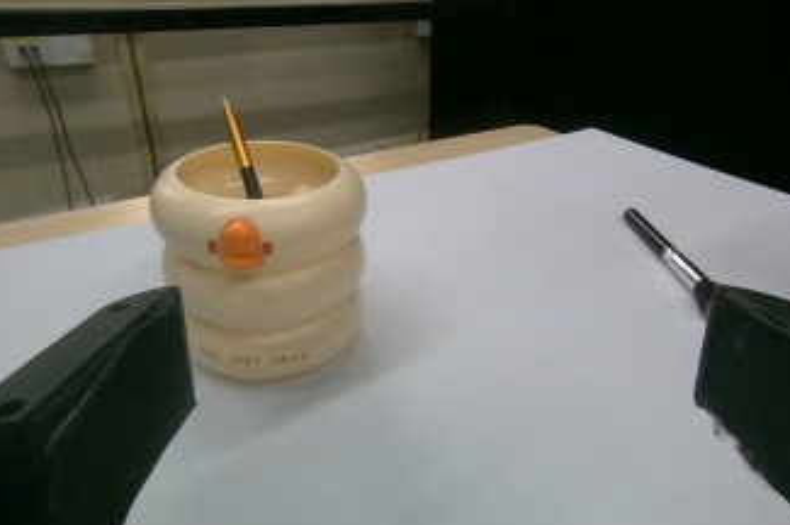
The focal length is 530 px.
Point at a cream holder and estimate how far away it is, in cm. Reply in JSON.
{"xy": [261, 253], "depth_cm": 22.1}
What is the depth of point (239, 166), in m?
0.28
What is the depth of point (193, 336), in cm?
25.8
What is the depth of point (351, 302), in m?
0.28
